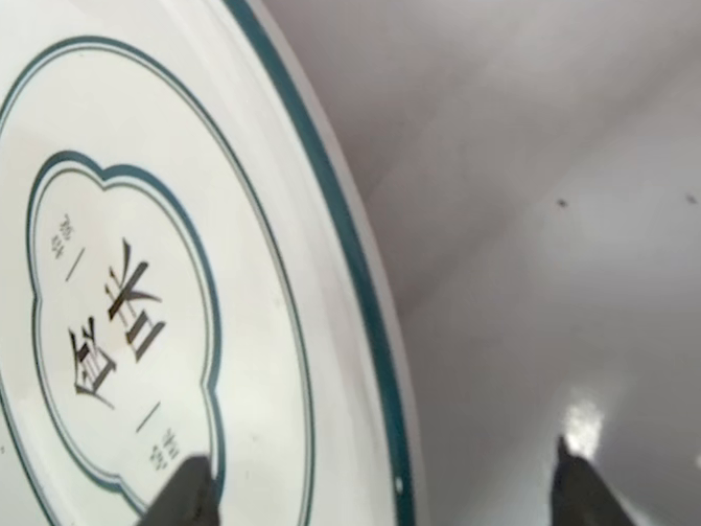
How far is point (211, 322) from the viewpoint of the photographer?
0.493ft

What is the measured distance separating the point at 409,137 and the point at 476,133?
1.3cm

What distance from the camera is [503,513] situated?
122mm

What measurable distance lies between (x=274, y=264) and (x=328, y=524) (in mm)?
45

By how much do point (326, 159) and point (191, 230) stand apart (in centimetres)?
6.3

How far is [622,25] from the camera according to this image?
0.08 metres

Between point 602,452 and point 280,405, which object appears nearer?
point 602,452

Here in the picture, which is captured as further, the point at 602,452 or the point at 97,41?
the point at 97,41

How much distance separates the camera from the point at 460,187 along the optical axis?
0.353 feet

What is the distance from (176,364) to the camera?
0.16 metres

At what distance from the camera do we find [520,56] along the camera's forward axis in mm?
94

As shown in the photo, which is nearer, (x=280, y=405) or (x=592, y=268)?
(x=592, y=268)

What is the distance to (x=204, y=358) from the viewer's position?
0.506ft

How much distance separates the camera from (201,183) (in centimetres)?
14.0

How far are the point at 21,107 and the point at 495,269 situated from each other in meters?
0.13

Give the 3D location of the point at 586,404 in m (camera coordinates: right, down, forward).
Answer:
(0.034, 0.018, 0.106)

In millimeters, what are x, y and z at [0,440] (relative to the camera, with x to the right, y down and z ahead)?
(-100, 45, 221)

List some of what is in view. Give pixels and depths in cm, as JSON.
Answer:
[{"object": "white plate", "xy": [138, 282], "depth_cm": 16.3}]
